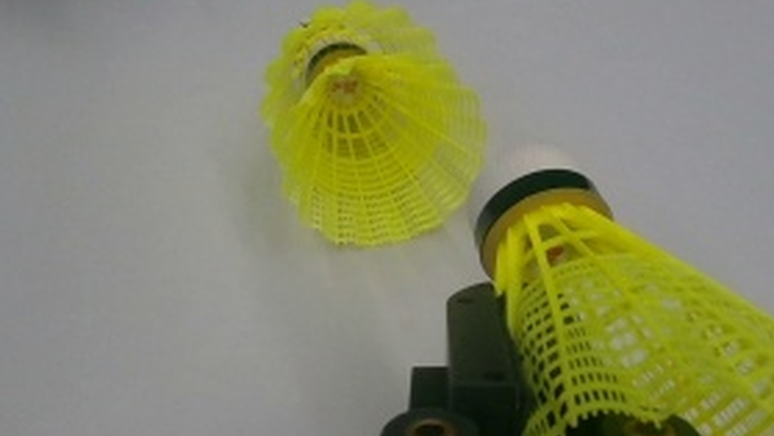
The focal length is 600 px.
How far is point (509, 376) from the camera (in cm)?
8.0
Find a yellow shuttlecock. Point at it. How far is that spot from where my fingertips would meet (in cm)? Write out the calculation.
Where the fingertips would meet: pixel (501, 340), depth ~ 11.2 cm
Yellow shuttlecock: pixel (370, 109), depth ~ 21.6 cm
Forward = object depth - fingertip depth = 21.6 - 11.2 = 10.4 cm
Right of the fingertips ~ -3.8 cm
Down from the fingertips ~ -7.5 cm
Straight-line distance = sqrt(forward**2 + right**2 + down**2) = sqrt(10.4**2 + (-3.8)**2 + (-7.5)**2) = 13.4 cm
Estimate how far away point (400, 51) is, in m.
0.197
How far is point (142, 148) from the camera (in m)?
0.220
